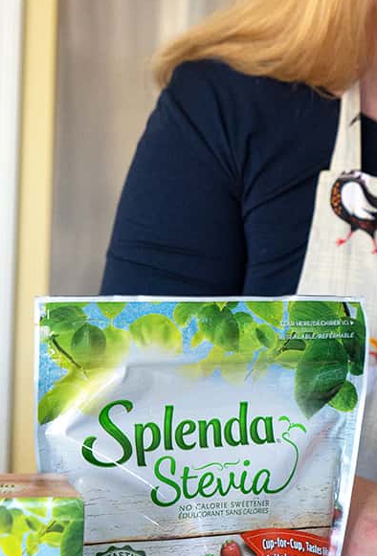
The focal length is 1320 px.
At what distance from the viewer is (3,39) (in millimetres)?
2822

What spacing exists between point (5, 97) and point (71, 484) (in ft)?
7.04

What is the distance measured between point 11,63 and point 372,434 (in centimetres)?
167

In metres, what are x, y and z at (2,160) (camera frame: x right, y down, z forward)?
(-0.40, -0.25, 2.84)

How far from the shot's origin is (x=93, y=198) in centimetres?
270

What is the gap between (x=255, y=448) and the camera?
32.5 inches

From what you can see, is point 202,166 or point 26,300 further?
point 26,300

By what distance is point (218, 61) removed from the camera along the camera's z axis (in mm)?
1461

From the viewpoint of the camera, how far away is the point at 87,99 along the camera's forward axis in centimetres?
270

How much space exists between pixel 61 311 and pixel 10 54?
6.97ft

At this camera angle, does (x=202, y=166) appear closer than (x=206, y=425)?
No

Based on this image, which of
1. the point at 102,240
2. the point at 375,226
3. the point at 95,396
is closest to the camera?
the point at 95,396

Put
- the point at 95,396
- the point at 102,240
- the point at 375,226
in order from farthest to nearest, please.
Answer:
the point at 102,240 → the point at 375,226 → the point at 95,396

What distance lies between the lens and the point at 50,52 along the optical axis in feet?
9.25

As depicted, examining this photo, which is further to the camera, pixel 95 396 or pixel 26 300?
pixel 26 300

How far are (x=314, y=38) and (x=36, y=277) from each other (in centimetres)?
155

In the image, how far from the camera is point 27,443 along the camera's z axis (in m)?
2.86

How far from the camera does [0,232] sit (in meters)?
2.85

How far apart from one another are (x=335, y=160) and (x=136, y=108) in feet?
4.28

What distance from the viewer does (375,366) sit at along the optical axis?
4.54 ft

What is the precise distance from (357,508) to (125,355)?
0.24m

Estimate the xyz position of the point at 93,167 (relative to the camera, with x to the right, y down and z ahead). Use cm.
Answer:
(-19, -22, 270)

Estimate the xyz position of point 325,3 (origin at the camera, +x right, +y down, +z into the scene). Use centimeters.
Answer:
(14, -29, 138)
